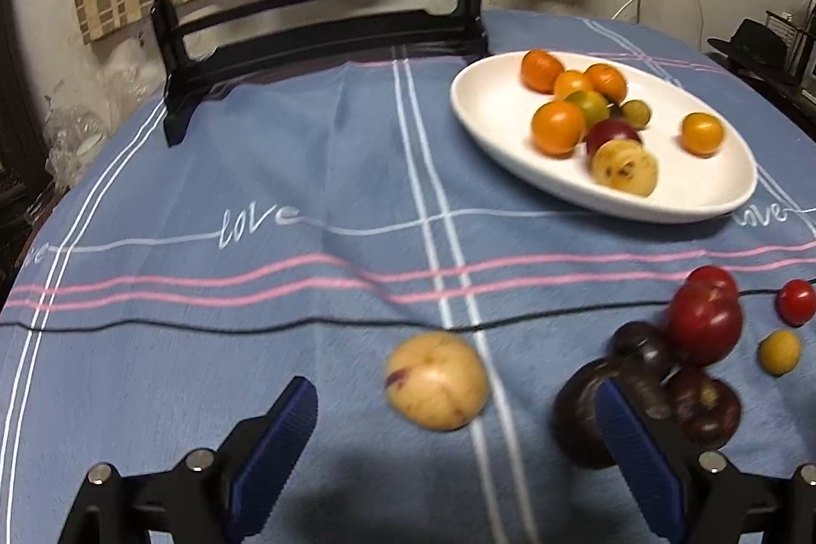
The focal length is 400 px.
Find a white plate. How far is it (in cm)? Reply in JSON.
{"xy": [492, 104], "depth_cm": 30.8}
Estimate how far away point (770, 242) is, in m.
0.222
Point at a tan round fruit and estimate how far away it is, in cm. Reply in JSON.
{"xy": [435, 379], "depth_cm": 14.0}
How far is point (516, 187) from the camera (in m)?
0.252
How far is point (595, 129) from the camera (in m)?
0.234
